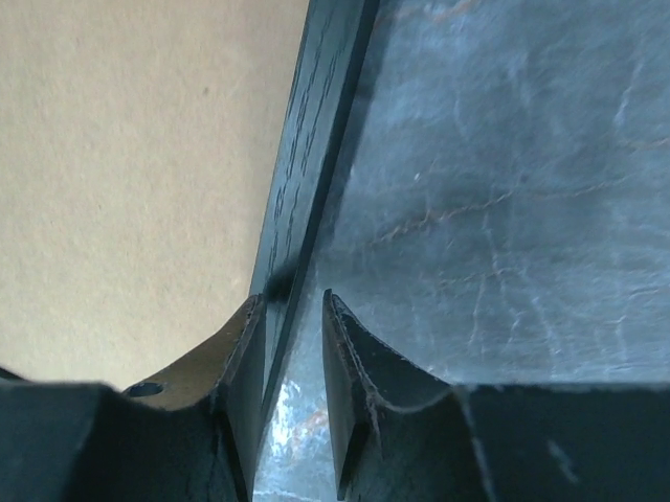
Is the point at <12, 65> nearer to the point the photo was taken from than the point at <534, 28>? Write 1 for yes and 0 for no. 0
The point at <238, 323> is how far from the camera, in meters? 0.111 m
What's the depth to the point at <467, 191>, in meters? 0.137 m
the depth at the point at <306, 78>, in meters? 0.130 m
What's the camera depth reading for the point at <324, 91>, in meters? 0.130 m
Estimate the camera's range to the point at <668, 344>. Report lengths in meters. 0.139 m
